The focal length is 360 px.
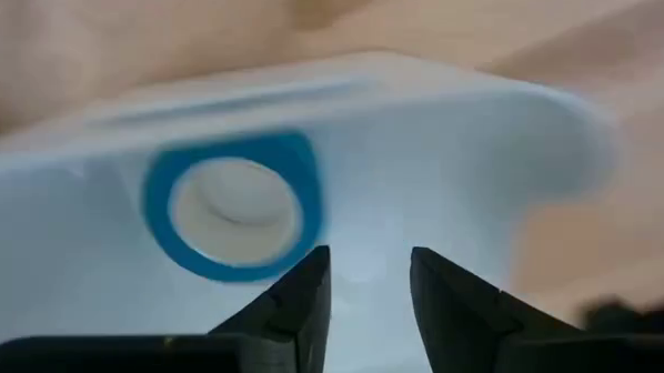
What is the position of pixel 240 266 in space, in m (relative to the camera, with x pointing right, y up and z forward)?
(-0.041, -0.036, 0.161)

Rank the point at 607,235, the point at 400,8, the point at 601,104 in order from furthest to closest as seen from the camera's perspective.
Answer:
the point at 607,235, the point at 601,104, the point at 400,8

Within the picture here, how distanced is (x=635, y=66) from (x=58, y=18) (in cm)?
20.7

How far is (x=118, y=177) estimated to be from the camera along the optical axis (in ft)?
0.469

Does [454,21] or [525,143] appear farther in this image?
[525,143]

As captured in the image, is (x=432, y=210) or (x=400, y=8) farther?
(x=432, y=210)

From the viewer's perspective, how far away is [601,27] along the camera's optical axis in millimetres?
130

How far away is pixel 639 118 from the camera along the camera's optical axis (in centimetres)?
14.8

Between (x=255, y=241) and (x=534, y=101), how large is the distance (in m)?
0.129

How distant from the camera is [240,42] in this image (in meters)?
0.125

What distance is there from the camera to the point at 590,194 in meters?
0.166

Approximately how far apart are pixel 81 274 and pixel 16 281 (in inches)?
1.17

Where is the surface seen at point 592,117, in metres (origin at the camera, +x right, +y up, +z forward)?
(0.108, 0.029, 0.147)

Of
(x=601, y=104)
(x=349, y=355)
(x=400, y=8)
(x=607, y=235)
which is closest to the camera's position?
(x=400, y=8)

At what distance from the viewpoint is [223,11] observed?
120mm

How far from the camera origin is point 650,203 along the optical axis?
0.562ft

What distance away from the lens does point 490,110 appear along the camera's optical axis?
0.140 metres

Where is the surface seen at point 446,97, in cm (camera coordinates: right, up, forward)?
(4.3, 3.4, 13.5)

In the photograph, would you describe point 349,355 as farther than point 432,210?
Yes

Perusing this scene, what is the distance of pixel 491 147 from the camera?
0.486 ft

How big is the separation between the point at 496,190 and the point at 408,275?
0.061 metres

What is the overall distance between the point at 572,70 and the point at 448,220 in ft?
0.253

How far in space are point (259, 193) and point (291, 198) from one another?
0.044 ft
